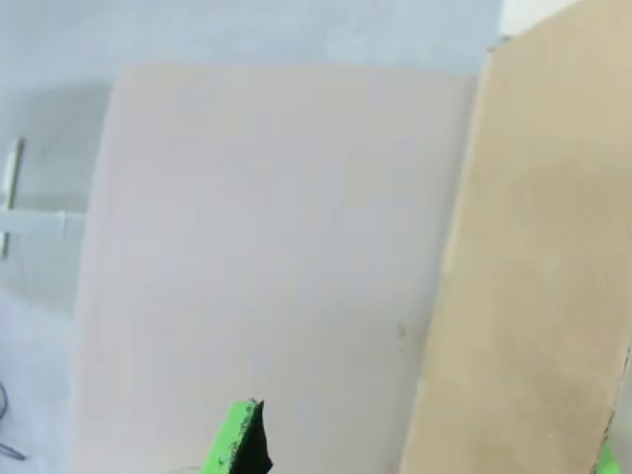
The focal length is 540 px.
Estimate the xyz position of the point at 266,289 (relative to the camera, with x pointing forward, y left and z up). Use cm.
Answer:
(38.5, 3.6, -3.7)

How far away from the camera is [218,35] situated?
57.96 inches

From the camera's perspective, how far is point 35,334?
1.757 meters

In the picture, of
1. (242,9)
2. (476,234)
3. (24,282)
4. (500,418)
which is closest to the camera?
(500,418)

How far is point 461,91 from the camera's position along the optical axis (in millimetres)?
329

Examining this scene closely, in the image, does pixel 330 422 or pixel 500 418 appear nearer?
pixel 500 418

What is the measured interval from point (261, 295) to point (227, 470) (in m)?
0.280

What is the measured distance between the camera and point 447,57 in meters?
1.174

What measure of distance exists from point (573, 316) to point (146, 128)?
1.356 feet

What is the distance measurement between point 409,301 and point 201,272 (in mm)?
167

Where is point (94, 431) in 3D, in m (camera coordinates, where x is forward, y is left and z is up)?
(0.470, 0.217, -0.181)

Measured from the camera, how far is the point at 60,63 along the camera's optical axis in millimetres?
1799

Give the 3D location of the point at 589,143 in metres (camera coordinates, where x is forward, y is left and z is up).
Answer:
(0.124, -0.069, 0.025)

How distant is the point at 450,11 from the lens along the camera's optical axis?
1.178 m

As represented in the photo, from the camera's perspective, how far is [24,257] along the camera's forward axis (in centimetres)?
181.3

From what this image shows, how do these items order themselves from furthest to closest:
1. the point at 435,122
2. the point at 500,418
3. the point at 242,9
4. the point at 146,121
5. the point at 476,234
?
the point at 242,9, the point at 146,121, the point at 435,122, the point at 476,234, the point at 500,418

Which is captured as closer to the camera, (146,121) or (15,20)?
(146,121)

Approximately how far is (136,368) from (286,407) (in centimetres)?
15.4

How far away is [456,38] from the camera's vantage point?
1.167 meters

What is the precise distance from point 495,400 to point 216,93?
342mm

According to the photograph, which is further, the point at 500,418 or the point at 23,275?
the point at 23,275

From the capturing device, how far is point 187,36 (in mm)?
1525

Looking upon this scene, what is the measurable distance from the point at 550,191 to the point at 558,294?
0.105 ft
